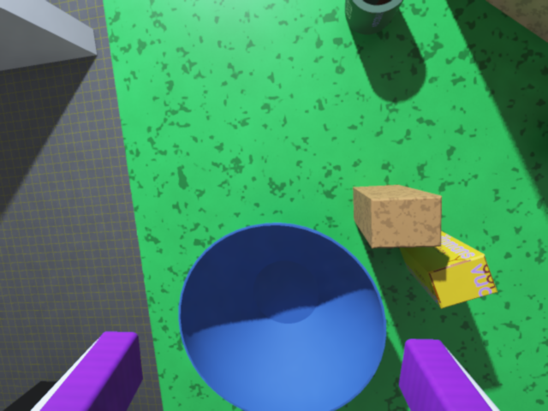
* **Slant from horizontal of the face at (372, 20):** 88 deg
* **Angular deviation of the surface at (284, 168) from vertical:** 90 deg
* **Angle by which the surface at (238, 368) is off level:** 57 deg
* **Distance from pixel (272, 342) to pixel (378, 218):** 13.5 centimeters
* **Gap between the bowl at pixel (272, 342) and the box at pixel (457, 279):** 2.5 centimeters
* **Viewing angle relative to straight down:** 11 deg
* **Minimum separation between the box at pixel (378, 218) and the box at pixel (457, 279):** 1.6 centimeters
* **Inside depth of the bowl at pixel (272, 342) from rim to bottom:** 4.7 centimeters
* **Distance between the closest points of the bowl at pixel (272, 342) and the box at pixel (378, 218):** 1.2 centimeters
